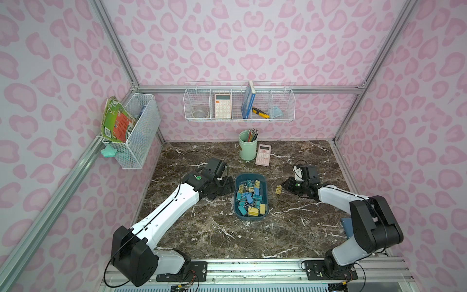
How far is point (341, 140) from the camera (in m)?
1.23
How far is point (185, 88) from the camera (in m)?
0.93
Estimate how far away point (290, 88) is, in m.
0.96
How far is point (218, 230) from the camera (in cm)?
86.3
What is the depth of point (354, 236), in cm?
50.5
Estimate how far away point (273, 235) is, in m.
0.84
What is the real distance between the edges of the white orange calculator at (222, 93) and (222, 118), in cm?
12.7
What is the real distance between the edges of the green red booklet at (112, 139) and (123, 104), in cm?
16.4
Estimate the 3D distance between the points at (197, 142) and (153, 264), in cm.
87.2
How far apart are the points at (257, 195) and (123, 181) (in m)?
0.67
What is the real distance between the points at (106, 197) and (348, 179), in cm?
123.3
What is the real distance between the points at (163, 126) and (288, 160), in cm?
82.4
